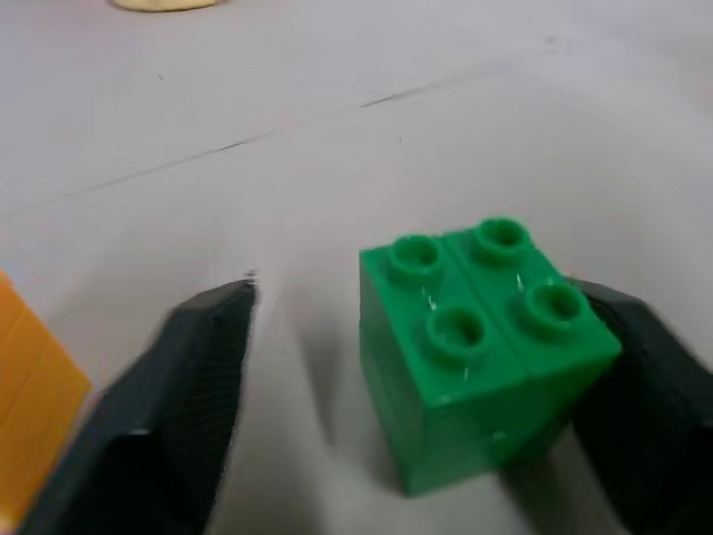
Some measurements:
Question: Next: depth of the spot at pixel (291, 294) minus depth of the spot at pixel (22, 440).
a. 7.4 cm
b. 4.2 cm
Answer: b

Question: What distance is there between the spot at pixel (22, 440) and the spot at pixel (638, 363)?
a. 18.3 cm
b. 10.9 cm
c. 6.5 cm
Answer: b

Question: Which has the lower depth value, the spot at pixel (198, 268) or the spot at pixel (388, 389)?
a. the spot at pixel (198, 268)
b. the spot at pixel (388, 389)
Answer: b

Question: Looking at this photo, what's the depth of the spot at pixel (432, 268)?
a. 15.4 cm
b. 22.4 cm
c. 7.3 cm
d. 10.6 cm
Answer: c

